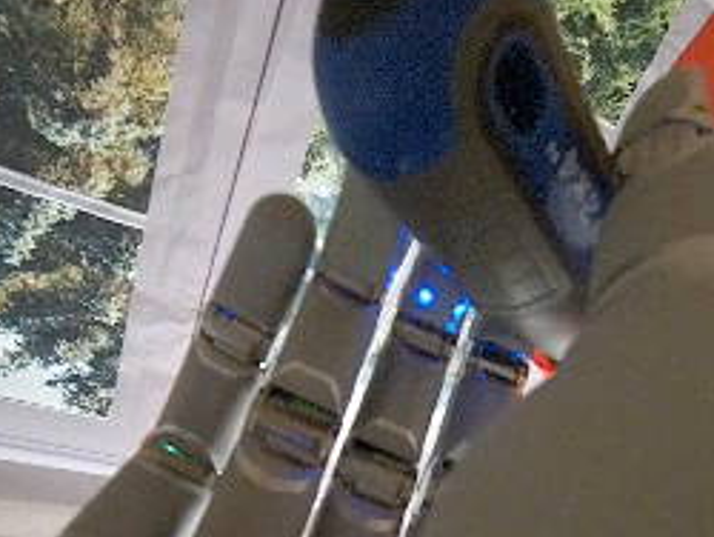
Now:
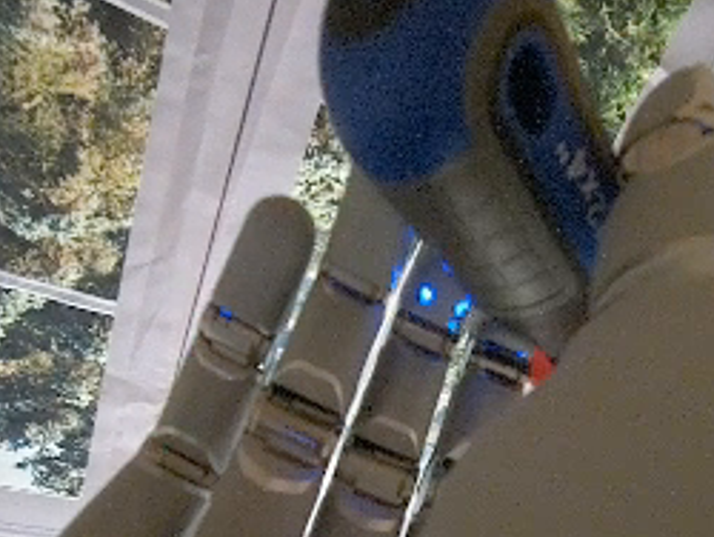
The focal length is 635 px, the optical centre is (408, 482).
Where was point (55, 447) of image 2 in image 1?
[85, 365]
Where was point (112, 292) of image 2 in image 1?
[142, 204]
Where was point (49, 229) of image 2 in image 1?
[80, 136]
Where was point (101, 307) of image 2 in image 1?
[130, 219]
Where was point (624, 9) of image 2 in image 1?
out of view
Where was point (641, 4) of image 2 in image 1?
out of view
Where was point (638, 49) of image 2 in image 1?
out of view
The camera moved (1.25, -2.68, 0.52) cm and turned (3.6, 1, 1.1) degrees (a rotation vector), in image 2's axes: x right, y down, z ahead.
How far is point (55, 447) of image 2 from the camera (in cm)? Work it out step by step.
In image 1: (85, 365)
Lens distortion: small, but non-square pixels can throw off triangulation
Estimated depth ~ 57.1 cm
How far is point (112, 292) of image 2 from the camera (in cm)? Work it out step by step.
In image 1: (142, 204)
Lens distortion: small, but non-square pixels can throw off triangulation
Estimated depth ~ 49.3 cm
